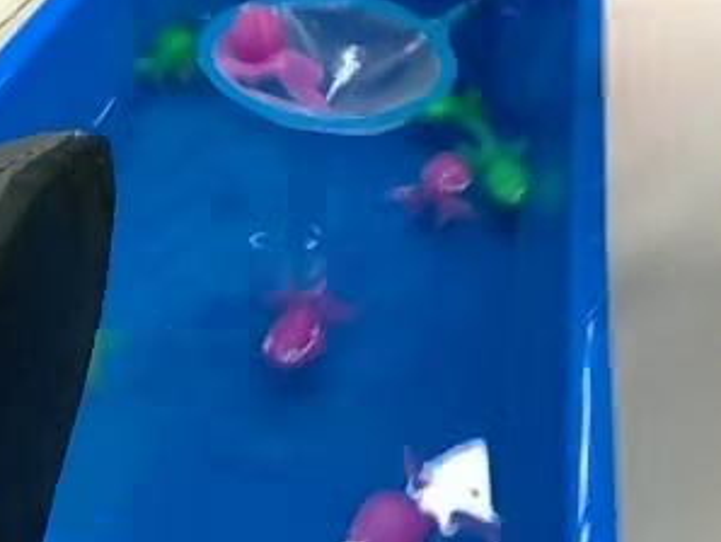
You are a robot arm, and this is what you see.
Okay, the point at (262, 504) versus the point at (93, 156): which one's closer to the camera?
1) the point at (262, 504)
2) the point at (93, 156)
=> 2) the point at (93, 156)
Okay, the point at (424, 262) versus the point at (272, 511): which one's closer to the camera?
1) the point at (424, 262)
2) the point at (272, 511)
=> 2) the point at (272, 511)
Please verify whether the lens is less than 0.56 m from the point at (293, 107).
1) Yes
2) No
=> 1) Yes
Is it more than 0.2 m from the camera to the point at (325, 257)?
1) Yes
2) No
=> 1) Yes
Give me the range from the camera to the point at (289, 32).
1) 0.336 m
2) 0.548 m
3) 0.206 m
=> 1) 0.336 m
